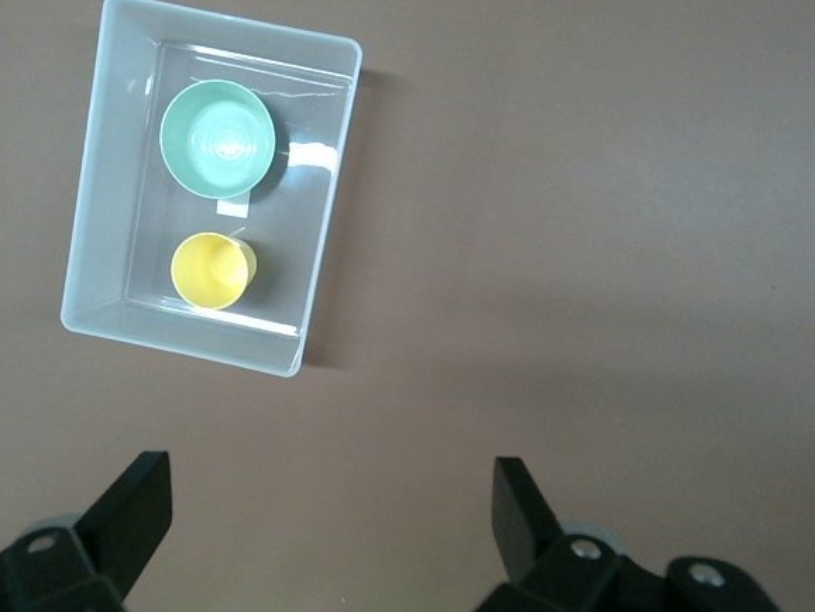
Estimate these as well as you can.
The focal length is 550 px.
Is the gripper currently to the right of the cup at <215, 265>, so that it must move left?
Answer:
Yes
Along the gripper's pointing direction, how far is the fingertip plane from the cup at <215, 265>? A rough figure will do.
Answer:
Something like 0.42 meters.
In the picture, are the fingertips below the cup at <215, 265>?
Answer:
Yes.
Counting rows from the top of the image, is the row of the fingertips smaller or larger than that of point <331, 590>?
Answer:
The row number is smaller for the fingertips.
